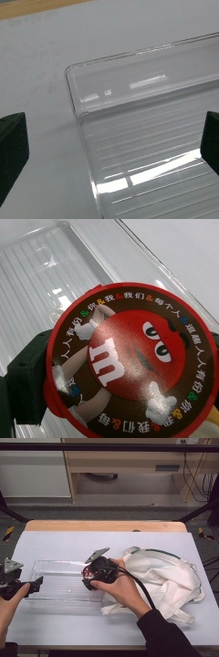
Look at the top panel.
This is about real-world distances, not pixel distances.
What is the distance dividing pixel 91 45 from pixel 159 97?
0.426 ft

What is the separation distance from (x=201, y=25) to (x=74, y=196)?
1.027ft

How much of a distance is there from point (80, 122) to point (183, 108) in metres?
0.122

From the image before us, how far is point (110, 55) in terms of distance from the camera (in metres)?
0.286

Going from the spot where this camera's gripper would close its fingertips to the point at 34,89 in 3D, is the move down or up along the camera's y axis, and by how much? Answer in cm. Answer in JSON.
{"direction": "up", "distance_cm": 3.2}

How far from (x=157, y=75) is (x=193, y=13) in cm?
15.9

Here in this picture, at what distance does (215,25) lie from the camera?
1.064 ft

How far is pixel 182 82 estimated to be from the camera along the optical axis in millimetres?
260

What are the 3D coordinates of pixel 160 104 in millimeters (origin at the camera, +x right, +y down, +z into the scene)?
(60, -6, 241)

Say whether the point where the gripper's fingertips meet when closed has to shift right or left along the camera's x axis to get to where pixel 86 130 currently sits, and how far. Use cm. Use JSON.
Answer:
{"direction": "left", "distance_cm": 2.7}

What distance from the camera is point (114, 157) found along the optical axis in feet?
0.672

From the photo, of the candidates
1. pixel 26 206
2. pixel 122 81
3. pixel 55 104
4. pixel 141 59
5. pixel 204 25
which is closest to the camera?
pixel 26 206

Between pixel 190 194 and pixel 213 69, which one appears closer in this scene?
pixel 190 194

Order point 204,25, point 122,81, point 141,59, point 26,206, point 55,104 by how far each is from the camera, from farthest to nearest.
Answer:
point 204,25 → point 141,59 → point 122,81 → point 55,104 → point 26,206

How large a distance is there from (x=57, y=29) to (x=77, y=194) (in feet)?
0.839

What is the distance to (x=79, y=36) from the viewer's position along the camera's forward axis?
0.308 metres

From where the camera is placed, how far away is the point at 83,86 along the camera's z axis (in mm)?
254

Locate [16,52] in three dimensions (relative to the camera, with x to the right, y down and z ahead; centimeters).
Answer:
(-14.2, -8.7, 28.7)

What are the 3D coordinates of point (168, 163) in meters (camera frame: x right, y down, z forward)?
(0.058, 0.054, 0.203)

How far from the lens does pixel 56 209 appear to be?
0.177m

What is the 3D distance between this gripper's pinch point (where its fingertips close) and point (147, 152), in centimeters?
10.9

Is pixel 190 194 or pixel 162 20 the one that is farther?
pixel 162 20

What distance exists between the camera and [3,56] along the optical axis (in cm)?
28.3

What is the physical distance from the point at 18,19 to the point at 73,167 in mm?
282

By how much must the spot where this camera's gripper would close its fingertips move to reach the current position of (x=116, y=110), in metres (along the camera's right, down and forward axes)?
(0.007, -0.005, 0.122)

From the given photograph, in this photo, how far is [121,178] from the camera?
0.194 meters
